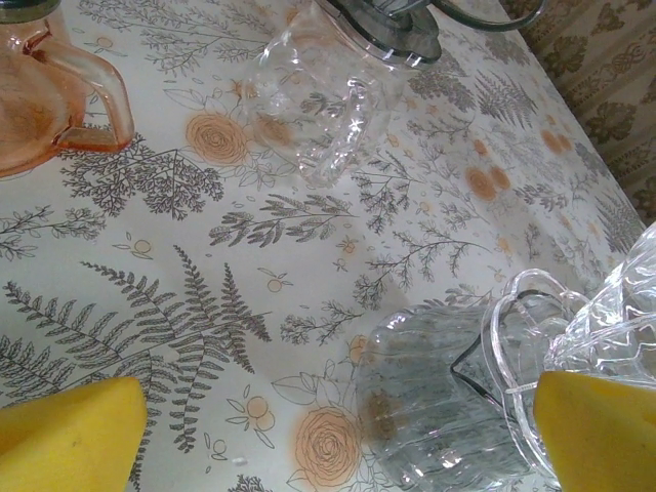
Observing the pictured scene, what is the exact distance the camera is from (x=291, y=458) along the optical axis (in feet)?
0.641

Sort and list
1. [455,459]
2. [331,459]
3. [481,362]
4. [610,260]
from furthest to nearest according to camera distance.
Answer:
[610,260] > [331,459] > [455,459] > [481,362]

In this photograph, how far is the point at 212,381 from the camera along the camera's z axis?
0.193m

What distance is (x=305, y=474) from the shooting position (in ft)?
0.642

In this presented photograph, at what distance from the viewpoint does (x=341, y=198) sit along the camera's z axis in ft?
0.952

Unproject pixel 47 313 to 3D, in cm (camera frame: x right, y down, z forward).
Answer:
(-12.3, 2.9, 17.1)

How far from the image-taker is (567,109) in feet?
2.051

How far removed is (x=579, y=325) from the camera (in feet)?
0.501

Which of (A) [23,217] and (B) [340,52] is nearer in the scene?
(A) [23,217]

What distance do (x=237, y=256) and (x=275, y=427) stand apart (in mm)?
93

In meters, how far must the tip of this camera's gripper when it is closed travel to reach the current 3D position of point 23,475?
0.059

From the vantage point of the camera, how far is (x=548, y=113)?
57.6 centimetres

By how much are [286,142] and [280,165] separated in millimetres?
16

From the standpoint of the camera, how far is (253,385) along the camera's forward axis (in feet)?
0.661

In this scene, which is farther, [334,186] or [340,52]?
[334,186]

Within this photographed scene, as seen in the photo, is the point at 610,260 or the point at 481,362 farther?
the point at 610,260

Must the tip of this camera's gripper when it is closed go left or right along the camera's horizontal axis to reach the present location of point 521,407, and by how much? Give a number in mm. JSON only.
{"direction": "right", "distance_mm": 68}

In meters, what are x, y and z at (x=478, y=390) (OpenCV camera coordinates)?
(0.057, 0.056, 0.154)

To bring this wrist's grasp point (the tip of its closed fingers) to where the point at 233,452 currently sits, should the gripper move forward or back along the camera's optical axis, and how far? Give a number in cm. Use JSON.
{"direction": "forward", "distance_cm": 9.0}

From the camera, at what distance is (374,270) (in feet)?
0.905

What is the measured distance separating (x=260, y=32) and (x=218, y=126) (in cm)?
11.8

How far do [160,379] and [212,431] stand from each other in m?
0.034

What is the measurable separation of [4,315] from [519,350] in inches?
8.32

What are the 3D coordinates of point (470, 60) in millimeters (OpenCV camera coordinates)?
(182, -242, 516)

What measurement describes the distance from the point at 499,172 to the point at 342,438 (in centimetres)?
33.0

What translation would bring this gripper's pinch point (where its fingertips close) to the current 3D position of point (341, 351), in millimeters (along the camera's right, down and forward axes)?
(4, 27, 142)

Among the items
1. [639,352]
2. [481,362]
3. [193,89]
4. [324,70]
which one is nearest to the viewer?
[639,352]
